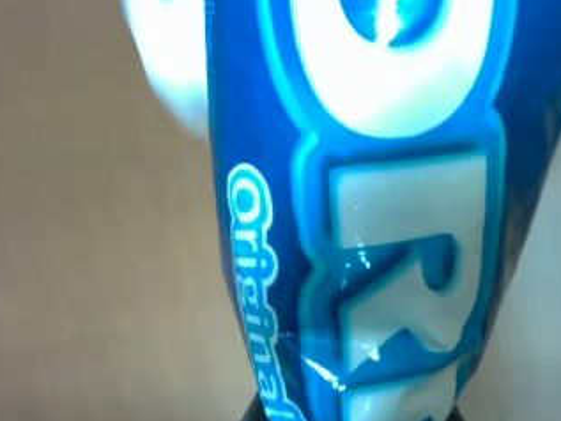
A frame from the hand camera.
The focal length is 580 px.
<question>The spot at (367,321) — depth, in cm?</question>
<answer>7.0 centimeters</answer>
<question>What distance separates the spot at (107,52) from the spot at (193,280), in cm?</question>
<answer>13.3 centimeters</answer>
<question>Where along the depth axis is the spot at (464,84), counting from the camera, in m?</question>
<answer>0.063 meters</answer>
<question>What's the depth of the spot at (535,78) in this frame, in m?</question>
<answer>0.065 meters</answer>
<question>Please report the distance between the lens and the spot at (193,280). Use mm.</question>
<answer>270 millimeters</answer>
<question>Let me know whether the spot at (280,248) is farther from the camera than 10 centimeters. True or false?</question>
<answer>false</answer>
